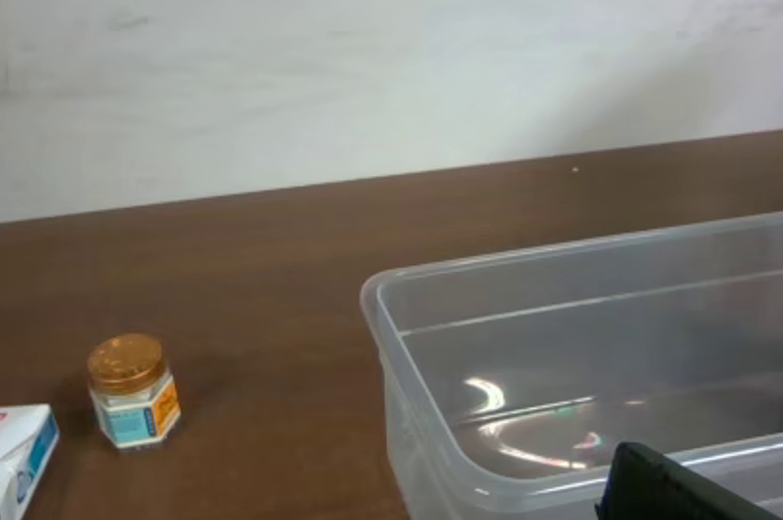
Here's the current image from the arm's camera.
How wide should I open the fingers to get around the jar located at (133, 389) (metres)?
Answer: 0.04 m
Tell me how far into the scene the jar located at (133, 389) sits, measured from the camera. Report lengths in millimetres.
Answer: 317 mm
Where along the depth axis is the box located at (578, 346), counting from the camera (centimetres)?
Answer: 32 cm
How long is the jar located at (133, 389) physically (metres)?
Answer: 0.06 m
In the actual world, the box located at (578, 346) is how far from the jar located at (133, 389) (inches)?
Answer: 9 in
